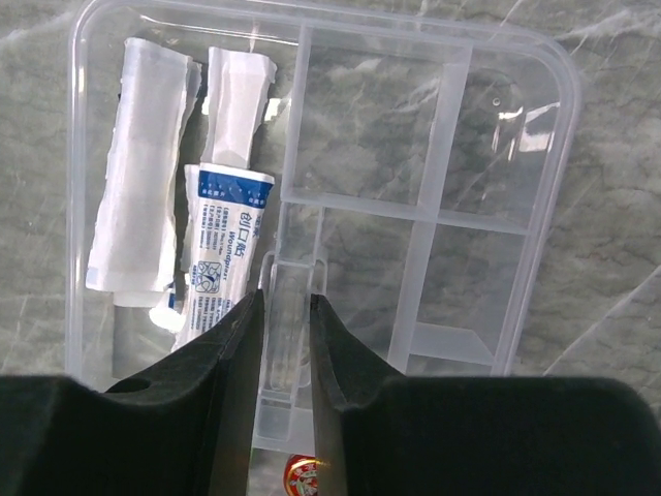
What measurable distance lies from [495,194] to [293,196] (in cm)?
7.4

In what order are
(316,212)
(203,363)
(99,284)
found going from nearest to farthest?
1. (203,363)
2. (99,284)
3. (316,212)

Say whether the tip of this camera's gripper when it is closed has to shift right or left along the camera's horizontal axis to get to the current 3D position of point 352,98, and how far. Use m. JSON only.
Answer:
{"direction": "right", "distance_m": 0.023}

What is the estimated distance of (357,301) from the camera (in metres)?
0.177

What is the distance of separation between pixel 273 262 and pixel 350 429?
0.403 ft

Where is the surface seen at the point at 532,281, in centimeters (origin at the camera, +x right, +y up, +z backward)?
(7.6, -1.3, -17.4)

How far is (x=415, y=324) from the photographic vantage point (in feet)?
0.586

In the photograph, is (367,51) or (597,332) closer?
(367,51)

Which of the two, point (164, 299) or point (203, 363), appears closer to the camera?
point (203, 363)

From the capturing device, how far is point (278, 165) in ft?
0.542

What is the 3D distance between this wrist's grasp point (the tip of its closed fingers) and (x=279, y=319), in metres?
0.012

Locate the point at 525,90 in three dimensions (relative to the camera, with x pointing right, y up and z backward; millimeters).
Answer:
(68, 55, -160)

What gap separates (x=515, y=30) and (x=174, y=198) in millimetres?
136

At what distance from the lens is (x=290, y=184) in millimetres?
166

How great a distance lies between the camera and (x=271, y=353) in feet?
0.516

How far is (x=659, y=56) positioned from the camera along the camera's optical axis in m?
0.158

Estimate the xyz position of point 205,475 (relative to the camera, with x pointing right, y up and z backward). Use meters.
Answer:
(-0.018, -0.033, -0.064)

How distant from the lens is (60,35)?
15.4 cm

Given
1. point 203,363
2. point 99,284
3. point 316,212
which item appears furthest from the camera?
point 316,212

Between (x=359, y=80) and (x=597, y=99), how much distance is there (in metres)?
0.083

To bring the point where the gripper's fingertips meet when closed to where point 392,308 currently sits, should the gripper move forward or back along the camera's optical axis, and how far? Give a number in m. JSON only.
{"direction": "forward", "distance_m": 0.029}

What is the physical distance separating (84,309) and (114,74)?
9.3cm

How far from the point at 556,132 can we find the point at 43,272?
20.3 centimetres

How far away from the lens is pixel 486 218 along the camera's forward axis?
6.69 inches

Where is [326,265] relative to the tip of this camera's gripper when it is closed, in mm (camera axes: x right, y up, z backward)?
(14, 11, -25)

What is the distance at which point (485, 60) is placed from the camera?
0.517 feet
